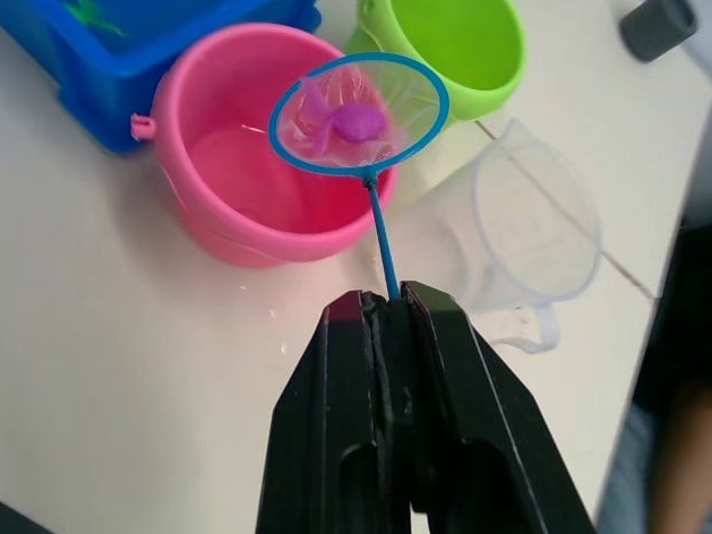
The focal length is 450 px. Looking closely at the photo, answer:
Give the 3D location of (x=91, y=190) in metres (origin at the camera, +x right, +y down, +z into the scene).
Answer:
(-0.145, -0.042, 0.241)

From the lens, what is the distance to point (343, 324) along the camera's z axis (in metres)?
0.073

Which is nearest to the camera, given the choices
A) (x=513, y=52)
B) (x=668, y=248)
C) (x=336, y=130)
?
(x=336, y=130)

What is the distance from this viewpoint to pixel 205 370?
243 mm

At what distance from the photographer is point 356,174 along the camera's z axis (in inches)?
7.22

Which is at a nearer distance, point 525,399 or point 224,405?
point 525,399

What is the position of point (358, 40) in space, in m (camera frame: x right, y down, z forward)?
(0.001, -0.140, 0.271)

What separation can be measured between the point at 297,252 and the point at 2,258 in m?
0.150

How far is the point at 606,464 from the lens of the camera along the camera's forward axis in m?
0.352

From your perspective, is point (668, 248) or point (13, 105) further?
point (668, 248)

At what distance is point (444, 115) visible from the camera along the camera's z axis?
0.188 m

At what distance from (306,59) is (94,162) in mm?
131

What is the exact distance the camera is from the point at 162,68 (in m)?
0.200

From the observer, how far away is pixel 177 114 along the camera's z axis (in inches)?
7.38

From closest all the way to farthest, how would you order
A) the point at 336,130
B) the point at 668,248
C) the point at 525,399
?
1. the point at 525,399
2. the point at 336,130
3. the point at 668,248

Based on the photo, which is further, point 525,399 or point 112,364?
point 112,364

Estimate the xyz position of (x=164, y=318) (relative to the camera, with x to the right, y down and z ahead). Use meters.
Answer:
(-0.104, 0.028, 0.241)

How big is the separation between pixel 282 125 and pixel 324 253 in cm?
6.0

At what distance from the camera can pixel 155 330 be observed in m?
0.237

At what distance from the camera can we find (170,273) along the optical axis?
0.813ft

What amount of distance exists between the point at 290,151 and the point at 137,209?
0.113 meters

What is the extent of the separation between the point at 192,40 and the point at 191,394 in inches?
6.93

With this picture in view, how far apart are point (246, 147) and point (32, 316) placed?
0.484 feet
